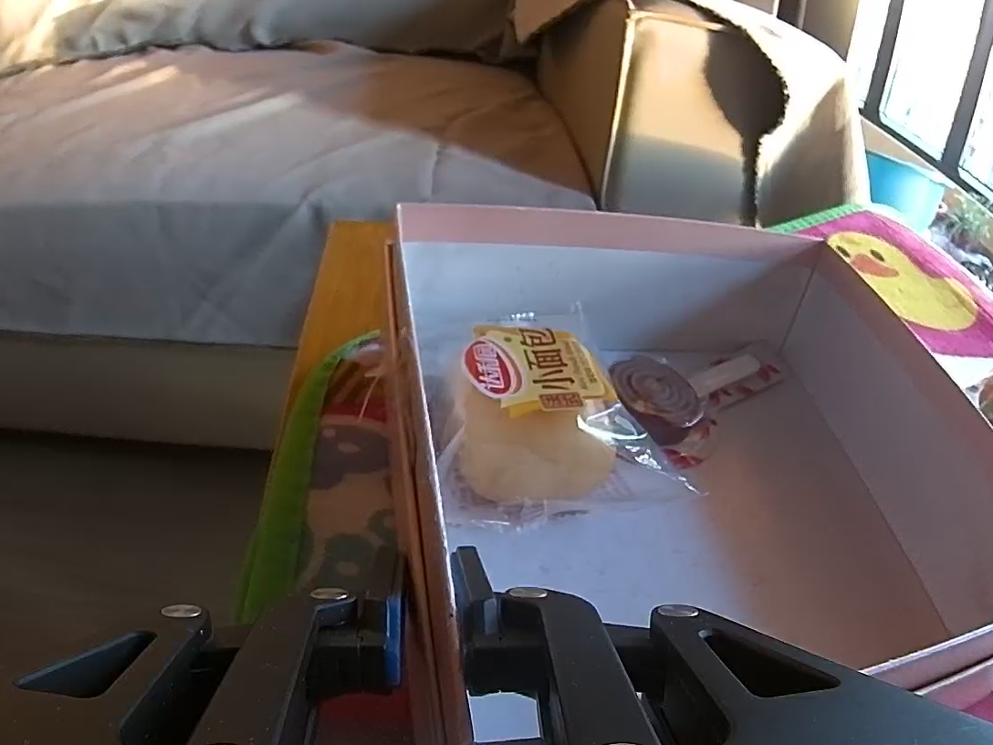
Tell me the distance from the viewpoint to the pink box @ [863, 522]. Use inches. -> About 8.4 in from the camera.
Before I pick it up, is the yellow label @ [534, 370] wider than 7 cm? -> no
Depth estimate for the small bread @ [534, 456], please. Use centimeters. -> Looks like 20.9 cm.
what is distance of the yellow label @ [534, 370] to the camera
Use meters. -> 0.221 m, roughly.
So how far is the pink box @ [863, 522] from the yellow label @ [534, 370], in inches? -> Roughly 5.5 in.
